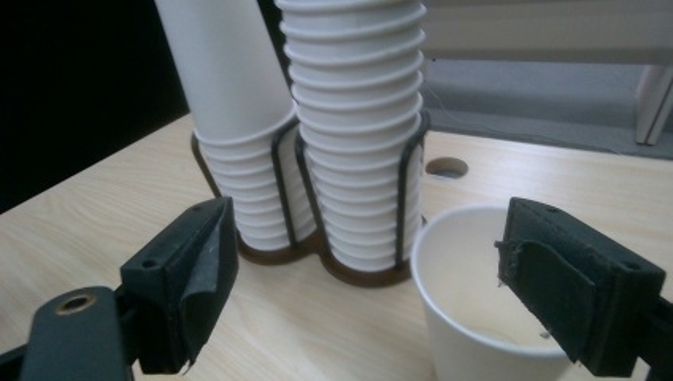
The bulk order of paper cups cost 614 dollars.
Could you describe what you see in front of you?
I see two stacks of white cups in a dark holder on a light wood-patterned surface, with another white cup standing apart on the right. My black gripper fingers are at the lower left and right. Behind the surface there is a grey area, and the upper left is very dark.
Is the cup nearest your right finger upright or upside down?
It is upright, with its open rim facing up.
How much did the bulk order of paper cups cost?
614 dollars
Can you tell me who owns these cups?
No, the photo doesn't show that.
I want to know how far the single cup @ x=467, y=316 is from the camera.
24.9 cm
